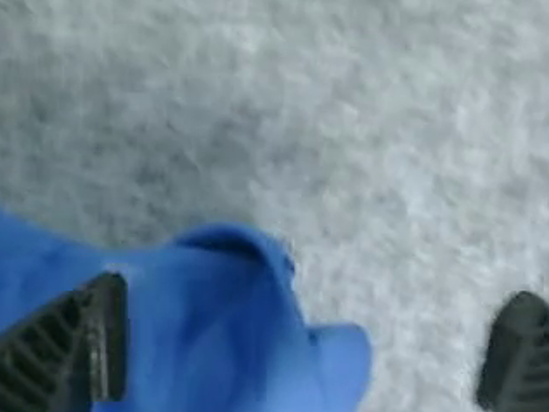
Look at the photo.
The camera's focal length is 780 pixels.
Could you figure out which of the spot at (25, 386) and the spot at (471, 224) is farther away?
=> The spot at (471, 224).
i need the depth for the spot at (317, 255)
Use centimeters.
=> 16.7 centimeters.
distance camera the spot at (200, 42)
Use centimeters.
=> 16.0 centimeters.
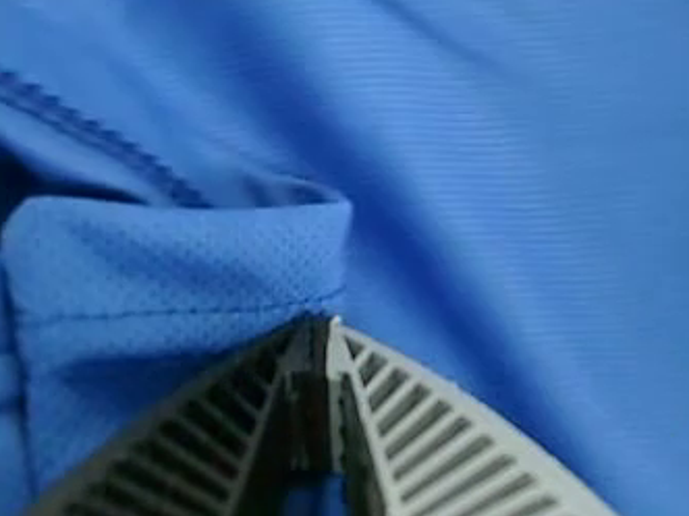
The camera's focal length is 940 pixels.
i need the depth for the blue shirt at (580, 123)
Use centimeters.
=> 16.6 centimeters.
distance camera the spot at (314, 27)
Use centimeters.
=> 15.6 centimeters.
